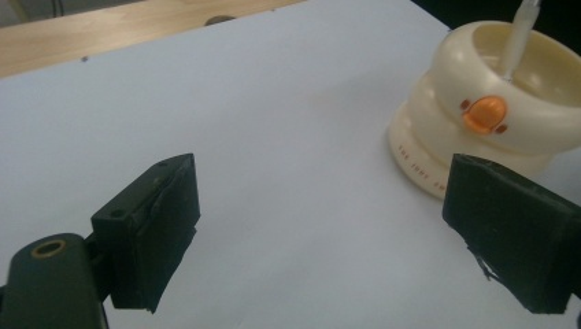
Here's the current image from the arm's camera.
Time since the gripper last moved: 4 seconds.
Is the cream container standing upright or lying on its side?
It is standing upright.

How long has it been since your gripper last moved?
4 seconds

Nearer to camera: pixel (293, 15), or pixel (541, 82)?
That would be pixel (541, 82).

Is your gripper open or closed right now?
Your gripper is open, with its two fingers spread apart.

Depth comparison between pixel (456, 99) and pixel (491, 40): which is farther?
Pixel (491, 40) is further away.

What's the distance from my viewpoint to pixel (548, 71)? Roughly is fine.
Maybe 0.20 metres.

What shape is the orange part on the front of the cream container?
It is a rounded oval.

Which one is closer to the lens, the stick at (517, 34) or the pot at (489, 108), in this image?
The pot is the nearer one.

